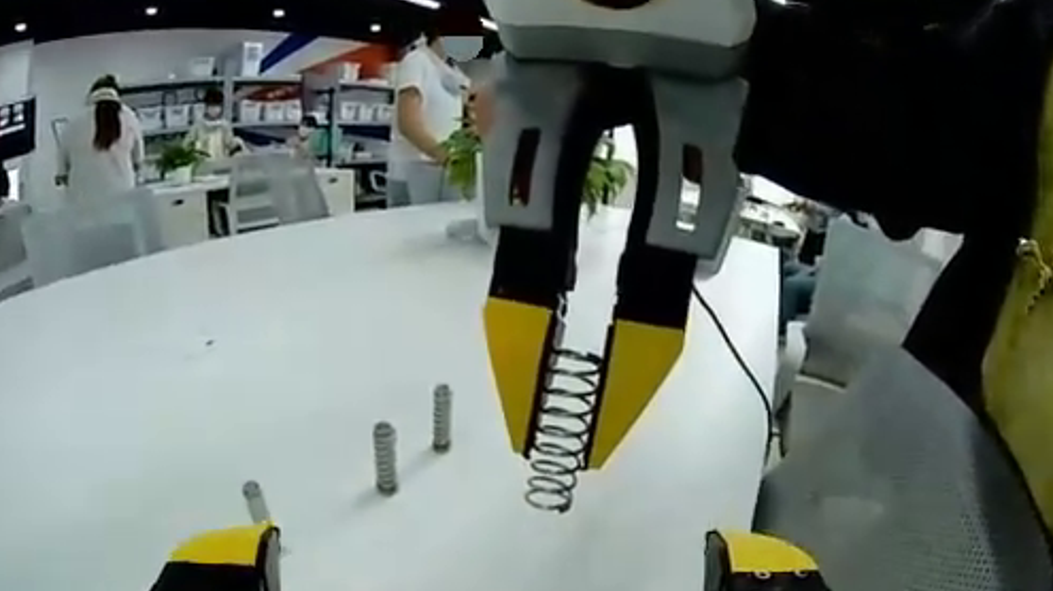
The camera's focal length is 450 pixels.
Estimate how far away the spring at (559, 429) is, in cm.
13.7
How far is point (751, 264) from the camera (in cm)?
122.1
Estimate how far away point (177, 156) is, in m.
2.570
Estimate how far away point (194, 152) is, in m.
2.700
